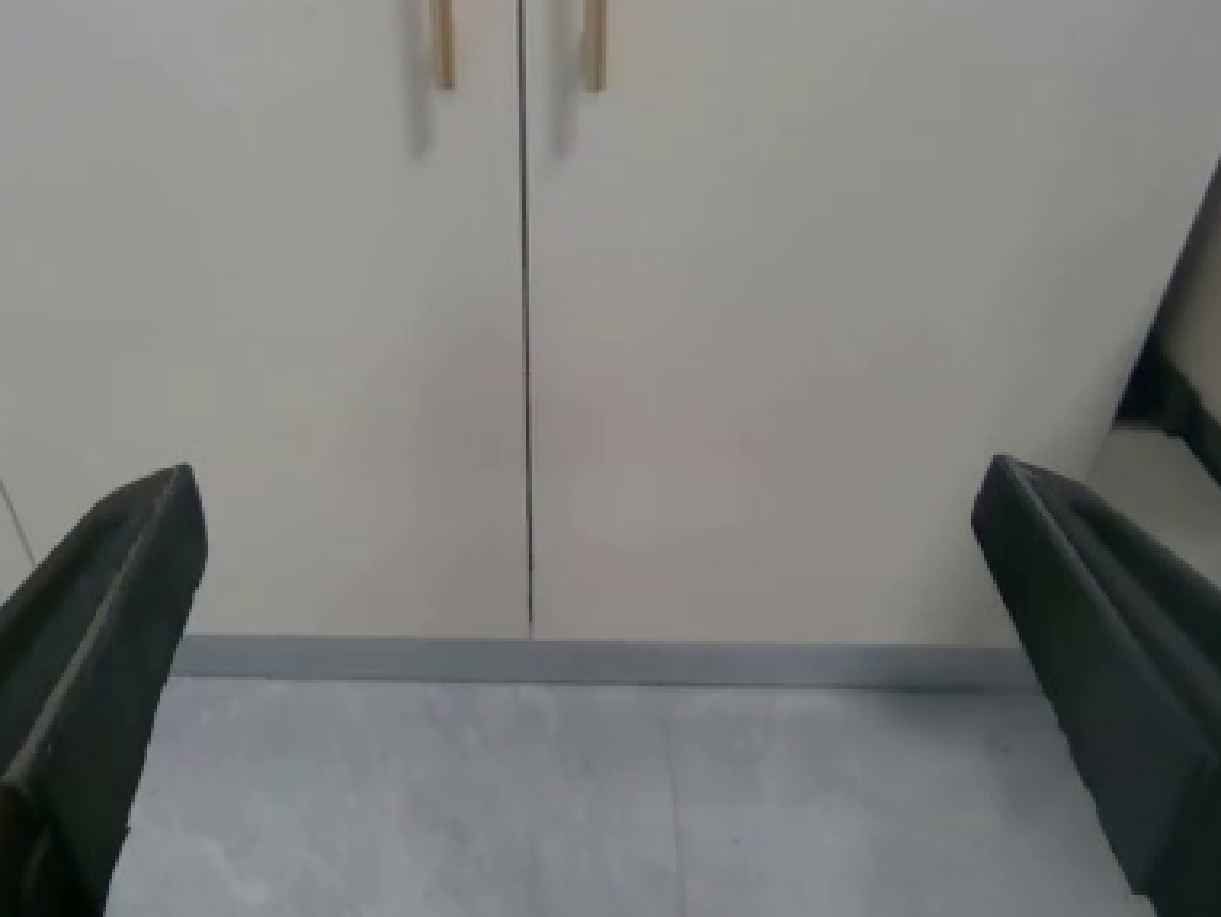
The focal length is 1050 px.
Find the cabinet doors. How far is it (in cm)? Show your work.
Position in the image: (780, 277)
Opposite edges: (530, 299), (1158, 299)
Span in pixels = 1158 − 530 = 628 px
True span ≈ 40.7 cm
Distance from the camera = focal length × true span ÷ span in pixels = 1050 × 40.7 ÷ 628 = 68.0 cm
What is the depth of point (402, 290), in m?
0.690
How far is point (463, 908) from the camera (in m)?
0.842
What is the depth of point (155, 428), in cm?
76.8
